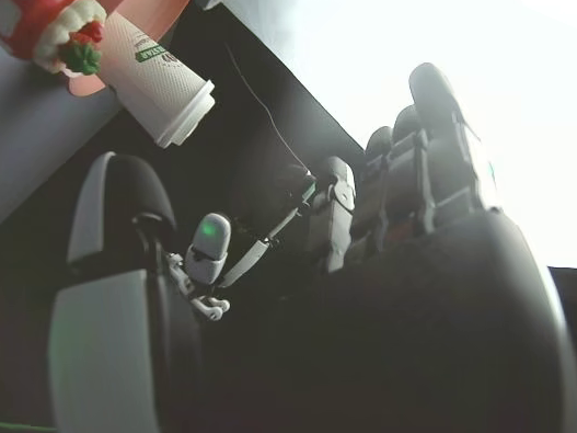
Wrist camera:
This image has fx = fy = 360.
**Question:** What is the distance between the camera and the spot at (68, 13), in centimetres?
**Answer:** 21.7 centimetres.

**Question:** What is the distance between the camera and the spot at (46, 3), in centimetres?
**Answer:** 21.0 centimetres.

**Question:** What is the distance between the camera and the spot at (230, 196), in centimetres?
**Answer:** 90.1 centimetres.

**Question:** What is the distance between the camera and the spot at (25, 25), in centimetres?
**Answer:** 21.1 centimetres.

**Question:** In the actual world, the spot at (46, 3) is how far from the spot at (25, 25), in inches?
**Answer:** 0.6 inches.

